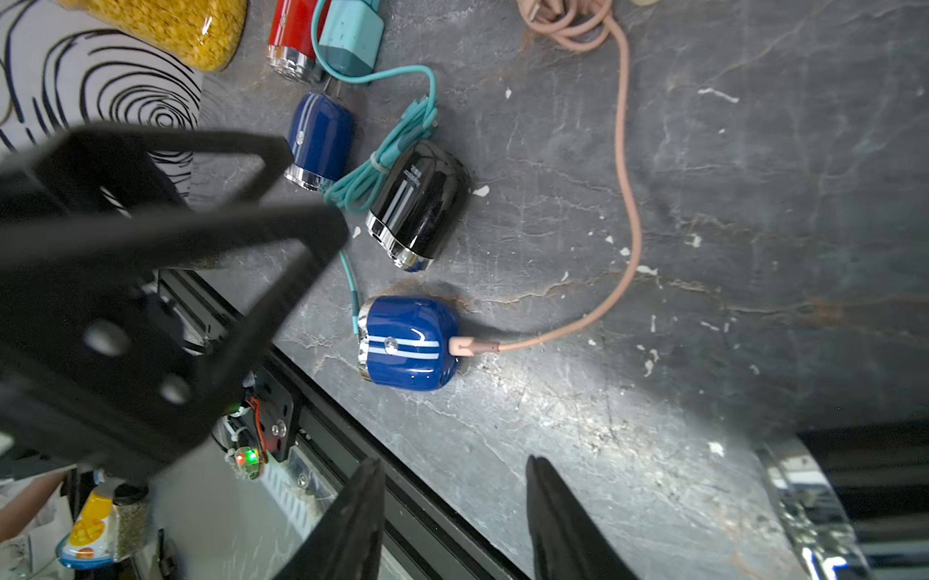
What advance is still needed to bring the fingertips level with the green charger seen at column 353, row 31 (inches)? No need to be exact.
9
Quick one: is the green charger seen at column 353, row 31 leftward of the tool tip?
yep
